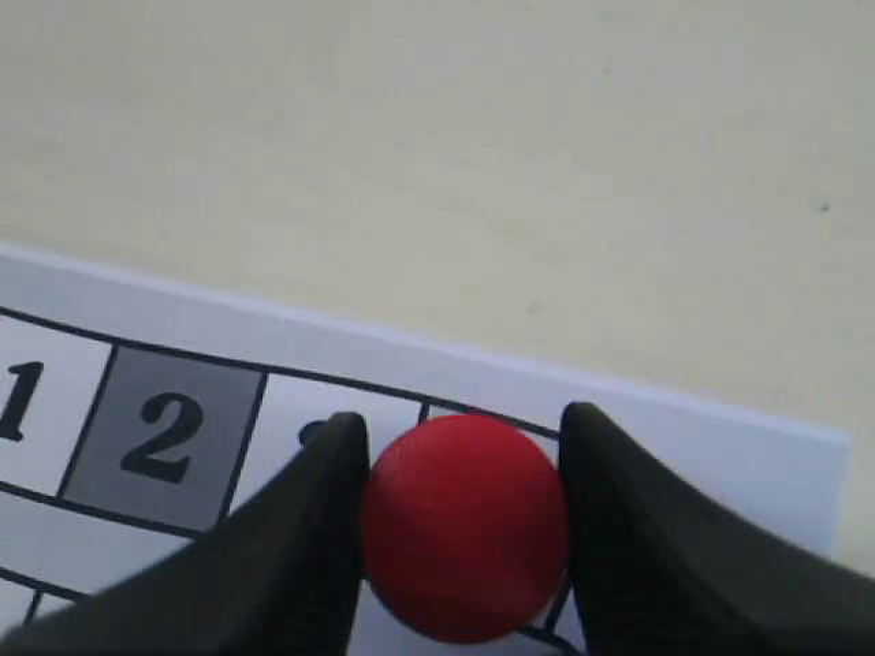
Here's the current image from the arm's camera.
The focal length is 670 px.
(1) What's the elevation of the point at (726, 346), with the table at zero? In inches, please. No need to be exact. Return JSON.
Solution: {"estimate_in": 0}
